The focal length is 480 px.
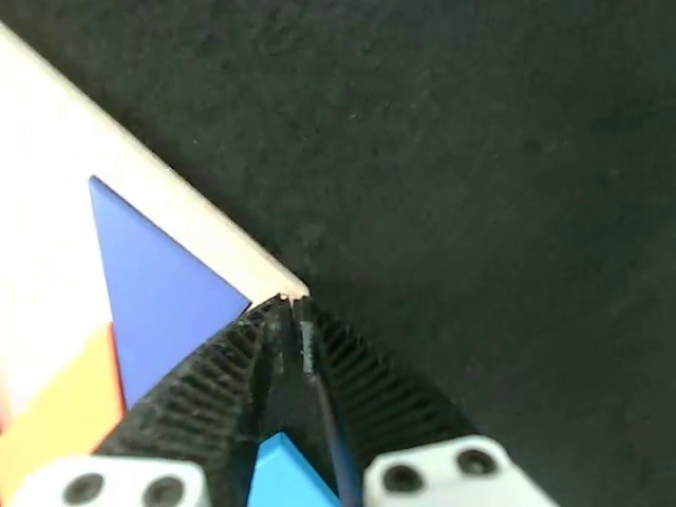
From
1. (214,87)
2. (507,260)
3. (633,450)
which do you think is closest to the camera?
(214,87)

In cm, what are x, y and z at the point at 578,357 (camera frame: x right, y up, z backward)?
(7.6, -3.5, -15.0)

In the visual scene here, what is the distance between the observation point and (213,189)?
12.5 centimetres

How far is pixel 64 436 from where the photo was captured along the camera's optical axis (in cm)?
12.7

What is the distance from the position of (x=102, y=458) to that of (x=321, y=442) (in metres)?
0.082

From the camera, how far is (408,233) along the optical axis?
0.133 m

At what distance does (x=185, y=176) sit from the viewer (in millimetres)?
123

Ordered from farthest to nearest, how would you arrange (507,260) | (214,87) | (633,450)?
(633,450) > (507,260) > (214,87)

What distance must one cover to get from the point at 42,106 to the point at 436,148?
9.9 centimetres

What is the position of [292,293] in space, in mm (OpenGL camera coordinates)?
(-11, -13, -130)

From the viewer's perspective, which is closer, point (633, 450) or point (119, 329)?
point (119, 329)

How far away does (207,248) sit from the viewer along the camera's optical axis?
0.412 feet

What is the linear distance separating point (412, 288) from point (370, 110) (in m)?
0.051

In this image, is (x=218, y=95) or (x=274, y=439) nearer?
(x=218, y=95)

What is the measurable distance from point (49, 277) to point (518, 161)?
0.422 ft

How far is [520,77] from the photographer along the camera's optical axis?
12.7 cm

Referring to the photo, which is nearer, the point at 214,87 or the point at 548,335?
the point at 214,87

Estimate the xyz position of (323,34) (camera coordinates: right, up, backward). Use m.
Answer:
(-0.002, 0.052, -0.118)

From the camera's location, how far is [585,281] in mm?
144

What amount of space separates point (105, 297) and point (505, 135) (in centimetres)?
11.6

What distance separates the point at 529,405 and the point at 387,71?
11.0 centimetres

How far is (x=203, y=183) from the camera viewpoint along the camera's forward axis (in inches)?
4.88

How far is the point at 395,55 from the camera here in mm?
122
